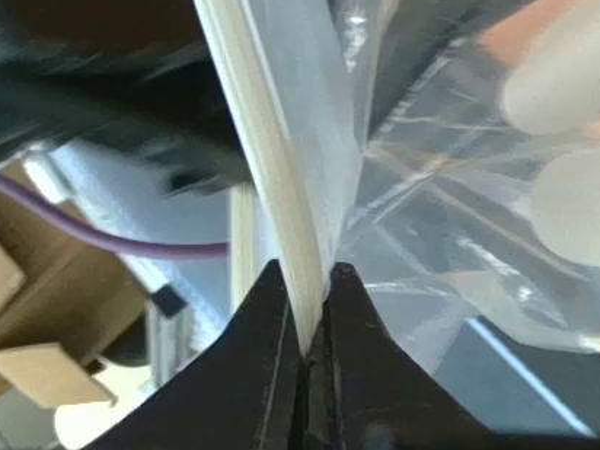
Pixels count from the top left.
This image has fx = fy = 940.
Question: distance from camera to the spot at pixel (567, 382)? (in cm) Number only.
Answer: 45.6

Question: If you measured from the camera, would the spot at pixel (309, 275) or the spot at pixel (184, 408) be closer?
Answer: spot at pixel (184, 408)

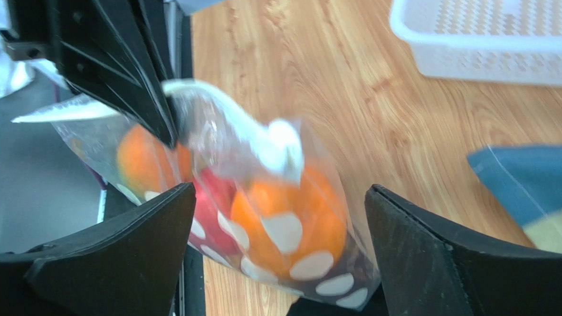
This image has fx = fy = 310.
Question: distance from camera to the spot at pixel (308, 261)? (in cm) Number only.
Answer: 19.6

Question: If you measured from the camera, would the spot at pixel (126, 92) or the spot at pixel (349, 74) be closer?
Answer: spot at pixel (126, 92)

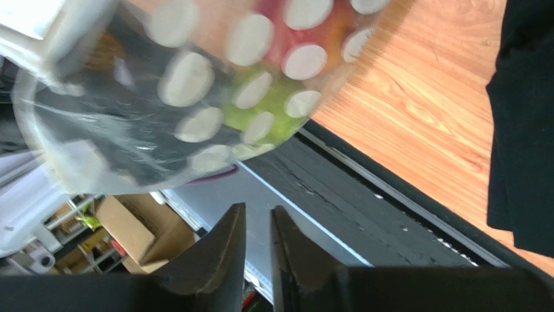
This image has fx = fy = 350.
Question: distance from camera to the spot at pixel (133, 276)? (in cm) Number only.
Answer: 3.3

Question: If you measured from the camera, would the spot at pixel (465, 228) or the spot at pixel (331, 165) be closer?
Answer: spot at pixel (465, 228)

